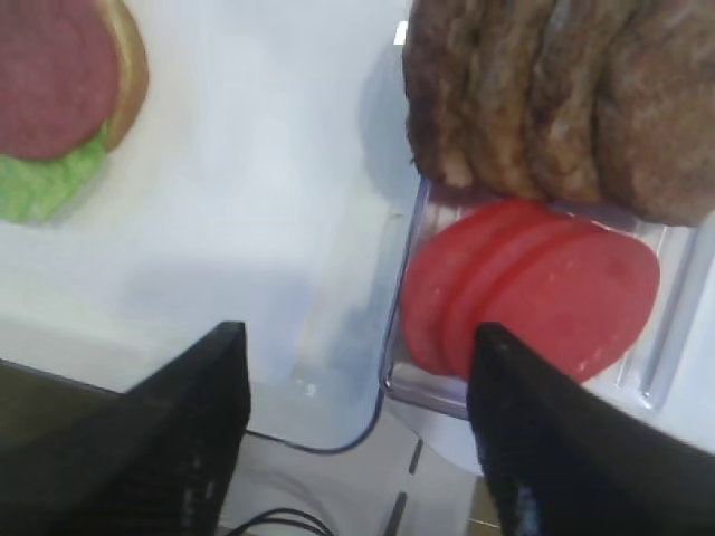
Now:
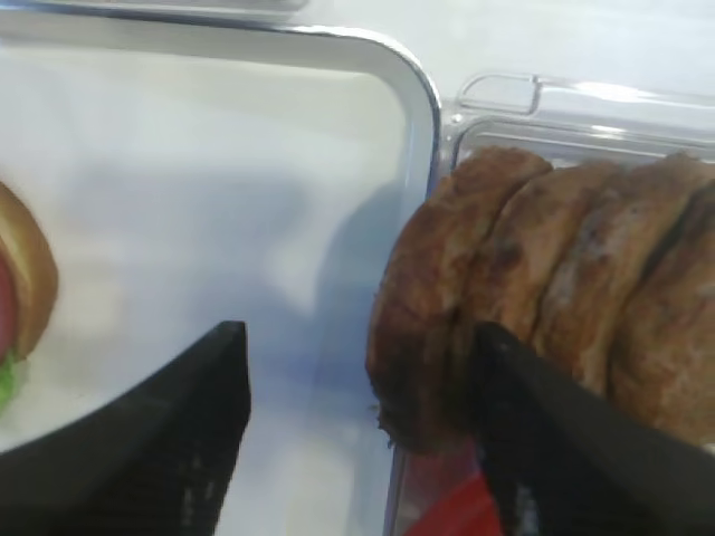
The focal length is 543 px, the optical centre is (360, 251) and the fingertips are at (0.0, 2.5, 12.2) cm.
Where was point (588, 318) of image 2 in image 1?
[577, 35]
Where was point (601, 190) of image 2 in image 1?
out of view
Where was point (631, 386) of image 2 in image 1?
[611, 113]
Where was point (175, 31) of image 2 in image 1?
out of view
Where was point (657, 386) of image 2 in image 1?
[630, 106]
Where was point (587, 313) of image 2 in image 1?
[577, 30]
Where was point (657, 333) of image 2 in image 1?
[631, 60]
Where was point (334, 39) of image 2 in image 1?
out of view
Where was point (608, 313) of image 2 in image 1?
[594, 37]
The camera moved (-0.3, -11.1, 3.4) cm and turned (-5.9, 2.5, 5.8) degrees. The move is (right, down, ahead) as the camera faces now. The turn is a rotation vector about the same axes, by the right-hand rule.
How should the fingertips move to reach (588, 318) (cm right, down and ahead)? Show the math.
In image 1: (577, 35)
Lens distortion: small
With the camera's turn undone = (577, 35) rotated by (5.9, -2.5, -5.8) degrees = (534, -49)
Shift in y = -49 − 318 = -367 px
Pixels from centre = -49 − 251 = -300 px
Depth = (focal length × move down − pixels from centre × move ahead) ÷ shift = (543 × (-11.1) − (-300) × 3.4) ÷ (-367) = (-6027.3 − (-1020)) ÷ (-367) = -5007.3 ÷ (-367) = 13.6 cm
Right of the camera = (x − centre x) × depth ÷ focal length = (588 − 360) × 13.6 ÷ 543 = 5.7 cm
Down from the camera = (y − centre y) × depth ÷ focal length = (318 − 251) × 13.6 ÷ 543 = 1.7 cm
Offset = (right, down, depth) − fingertips = (5.7, 1.7, 13.6) − (0.0, 2.5, 12.2) = (5.7, -0.8, 1.4) cm
Between the fingers? no
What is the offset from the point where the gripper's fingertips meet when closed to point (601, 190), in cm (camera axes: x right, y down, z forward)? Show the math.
In image 1: out of view, so can't triangulate
Depth ≈ 14.1 cm
Right of the camera = (x − centre x) × depth ÷ focal length = (601 − 360) × 14.1 ÷ 543 = 6.3 cm
Down from the camera = (y − centre y) × depth ÷ focal length = (190 − 251) × 14.1 ÷ 543 = -1.6 cm
Offset = (right, down, depth) − fingertips = (6.3, -1.6, 14.1) − (0.0, 2.5, 12.2) = (6.3, -4.1, 1.9) cm
Between the fingers? no
